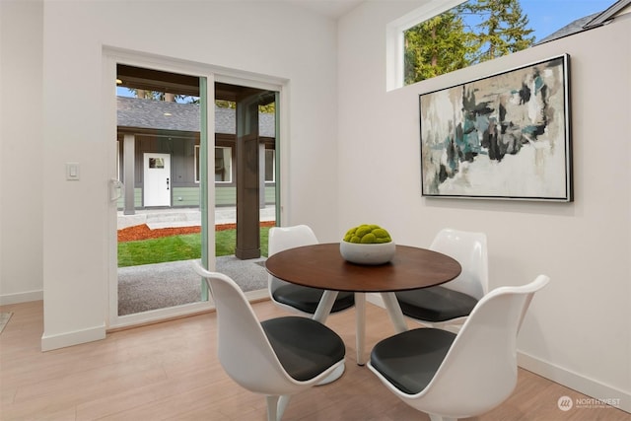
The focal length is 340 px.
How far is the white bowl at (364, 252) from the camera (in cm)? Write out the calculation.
Endpoints: (340, 252), (395, 252)
Physical size ≈ 28.3 cm
Apparent size = 395 − 340 = 55 px
Distance = focal length × physical size ÷ apparent size = 340 × 28.3 ÷ 55 = 174.9 cm
